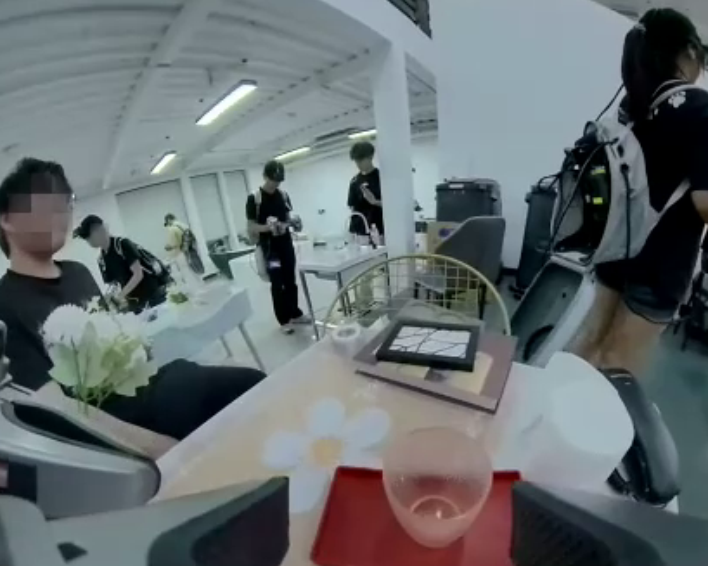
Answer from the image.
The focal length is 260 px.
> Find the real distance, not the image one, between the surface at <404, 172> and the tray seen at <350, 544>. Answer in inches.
98.5 inches
